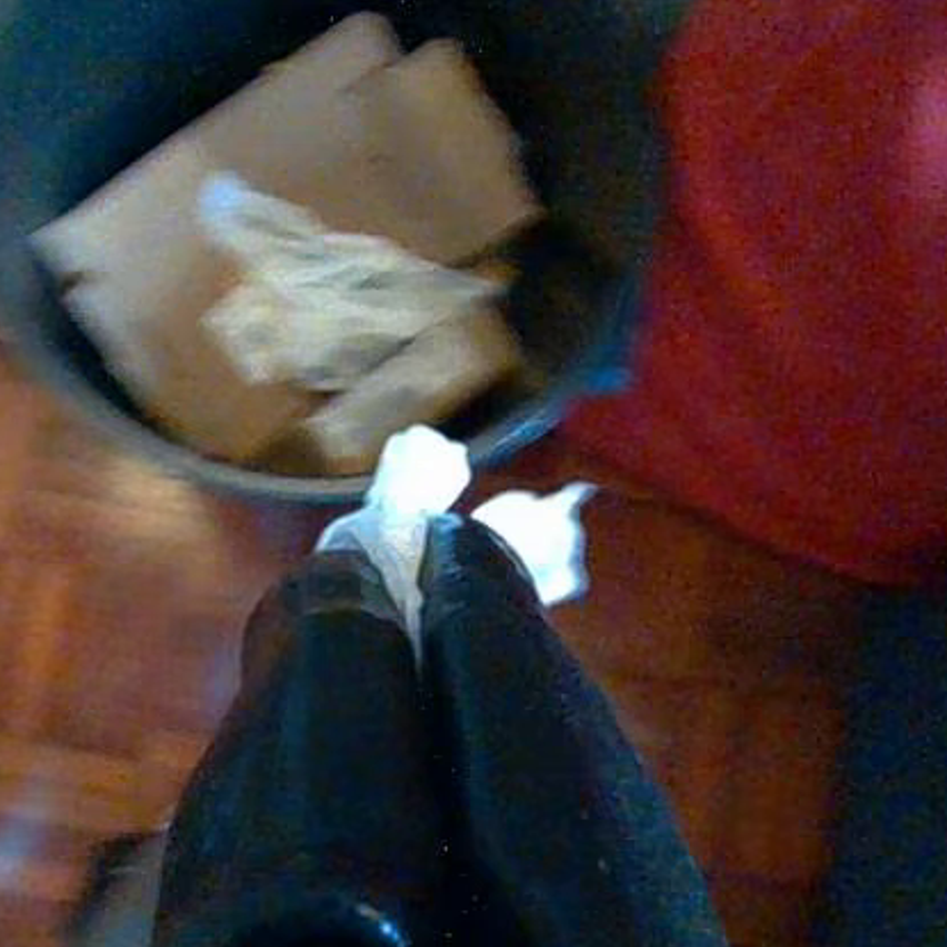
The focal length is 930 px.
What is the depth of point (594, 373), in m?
0.390
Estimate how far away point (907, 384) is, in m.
0.419
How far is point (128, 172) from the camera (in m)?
0.485
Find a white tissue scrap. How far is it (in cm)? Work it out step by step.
Position in the image: (327, 300)
Endpoints: (293, 379), (352, 236)
Size in pixels = √((352 − 293)² + (379 − 236)²) = 155 px
True size ≈ 8.7 cm
Depth = focal length × true size ÷ size in pixels = 930 × 8.7 ÷ 155 = 52.2 cm
